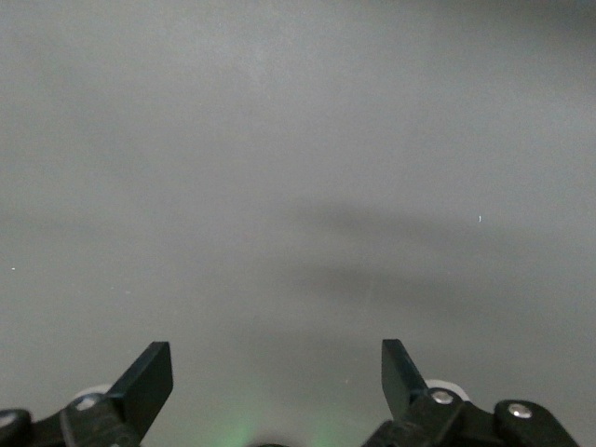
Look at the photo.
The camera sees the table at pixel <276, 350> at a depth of 24 in.
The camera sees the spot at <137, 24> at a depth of 18 in.
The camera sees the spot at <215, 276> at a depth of 22 in.
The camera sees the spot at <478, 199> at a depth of 20 in.
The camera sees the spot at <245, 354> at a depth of 24 in.
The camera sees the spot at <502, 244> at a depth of 21 in.
